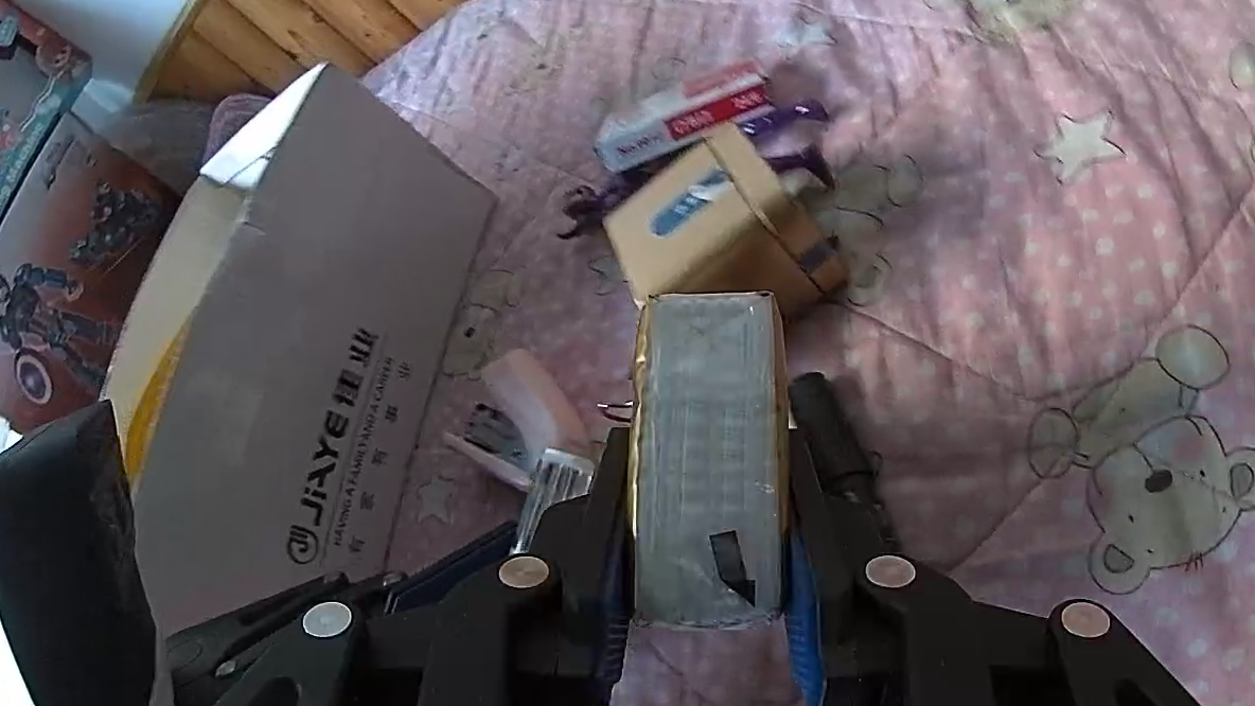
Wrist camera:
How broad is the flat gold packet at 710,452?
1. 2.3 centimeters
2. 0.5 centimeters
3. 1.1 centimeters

1

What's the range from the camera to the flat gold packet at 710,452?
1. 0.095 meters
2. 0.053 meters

1

